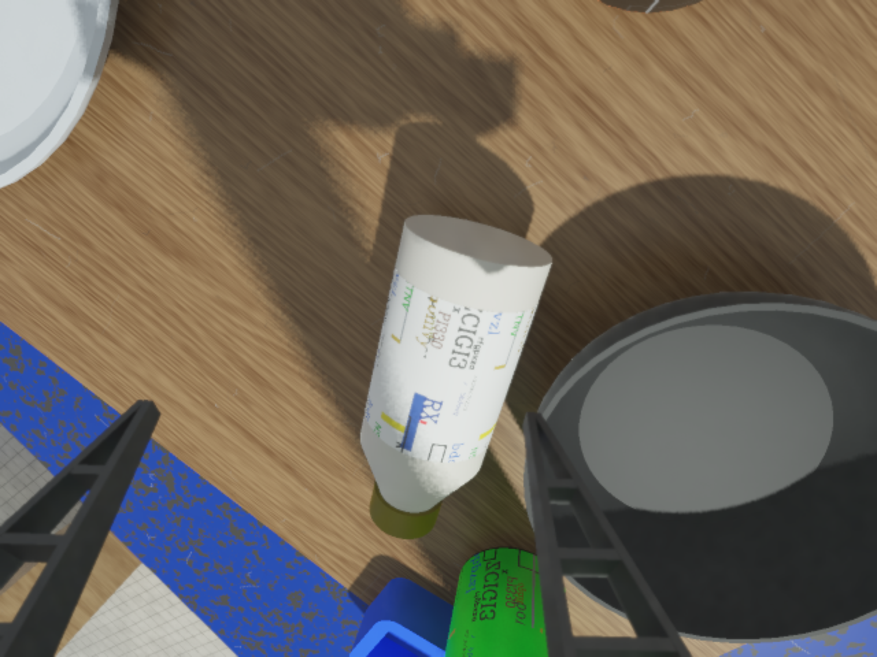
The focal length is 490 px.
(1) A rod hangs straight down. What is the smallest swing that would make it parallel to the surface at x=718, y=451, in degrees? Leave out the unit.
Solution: 90
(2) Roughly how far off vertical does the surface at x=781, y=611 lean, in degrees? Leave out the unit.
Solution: 6
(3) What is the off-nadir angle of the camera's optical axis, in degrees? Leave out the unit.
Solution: 25
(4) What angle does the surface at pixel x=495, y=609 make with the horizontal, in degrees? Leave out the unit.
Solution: 90
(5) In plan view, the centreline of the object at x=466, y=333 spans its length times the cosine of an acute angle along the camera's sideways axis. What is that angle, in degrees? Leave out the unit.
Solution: 76
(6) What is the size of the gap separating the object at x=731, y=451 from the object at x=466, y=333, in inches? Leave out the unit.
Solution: 0.5
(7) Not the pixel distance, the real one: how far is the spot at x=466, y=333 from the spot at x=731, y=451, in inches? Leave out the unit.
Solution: 4.9
